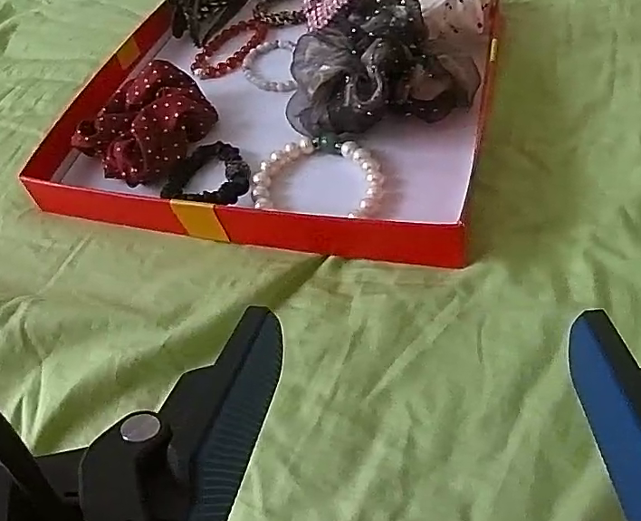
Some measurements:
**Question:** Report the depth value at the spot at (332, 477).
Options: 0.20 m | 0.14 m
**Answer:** 0.20 m

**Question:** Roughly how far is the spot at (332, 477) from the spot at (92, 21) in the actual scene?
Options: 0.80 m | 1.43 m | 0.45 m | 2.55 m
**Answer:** 0.45 m

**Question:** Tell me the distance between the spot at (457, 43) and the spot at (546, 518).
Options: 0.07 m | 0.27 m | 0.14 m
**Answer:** 0.27 m

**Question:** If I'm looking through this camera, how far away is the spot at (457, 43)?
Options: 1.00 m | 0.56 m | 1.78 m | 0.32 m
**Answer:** 0.32 m

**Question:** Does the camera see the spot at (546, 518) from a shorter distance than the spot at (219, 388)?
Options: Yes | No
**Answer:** No

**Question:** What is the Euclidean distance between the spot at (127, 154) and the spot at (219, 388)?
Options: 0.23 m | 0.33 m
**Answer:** 0.23 m

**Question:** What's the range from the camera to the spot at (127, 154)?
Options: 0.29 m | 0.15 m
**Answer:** 0.29 m

